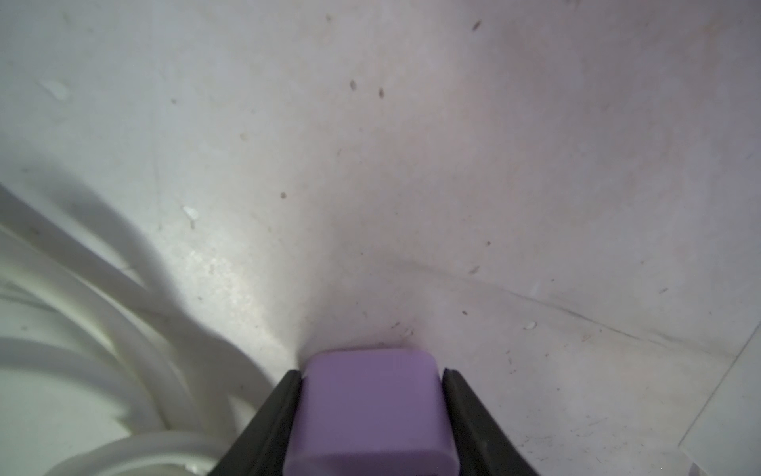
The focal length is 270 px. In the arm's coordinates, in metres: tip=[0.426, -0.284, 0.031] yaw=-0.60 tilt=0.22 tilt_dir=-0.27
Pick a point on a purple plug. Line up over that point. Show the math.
Purple plug: pixel (371, 416)
Spot straight below the gripper: (375, 385)
Gap right in the picture ≈ -0.005 m
Gap up in the picture ≈ 0.009 m (as if seen from straight overhead; perspective puts the point's pixel below the landing spot)
Picture right, in the arm's axes = (cos(yaw), sin(yaw)) = (cos(-0.60), sin(-0.60)) = (0.825, -0.565)
Picture up, in the arm's axes = (-sin(yaw), cos(yaw)) = (0.565, 0.825)
Move = gap right · picture right + gap up · picture up = -0.005 · (0.825, -0.565) + 0.009 · (0.565, 0.825) = (0.001, 0.010) m
Target = tip + move = (0.426, -0.284) + (0.001, 0.010) = (0.427, -0.274) m
Distance to move = √(0.001² + 0.010²) = 0.010 m
Lined up before moving (within 0.02 m)? 0.010 < 0.02, so yes
